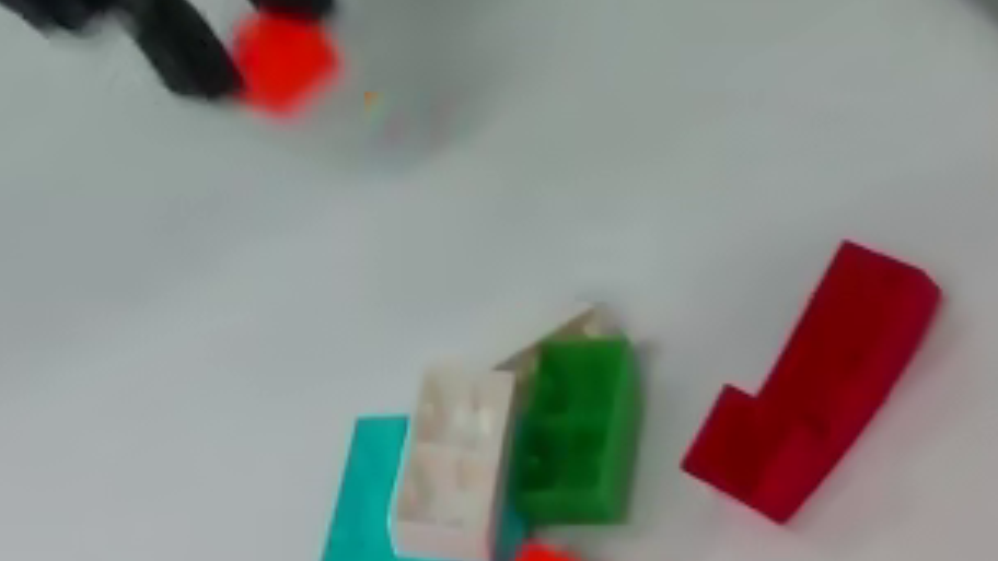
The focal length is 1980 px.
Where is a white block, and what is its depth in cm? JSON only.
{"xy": [444, 500], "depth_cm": 31.9}
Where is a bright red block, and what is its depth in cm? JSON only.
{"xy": [766, 447], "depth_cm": 31.3}
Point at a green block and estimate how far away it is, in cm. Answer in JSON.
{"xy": [576, 441], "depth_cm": 33.0}
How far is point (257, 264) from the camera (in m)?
0.407
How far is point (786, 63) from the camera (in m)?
0.383
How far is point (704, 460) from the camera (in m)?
0.316
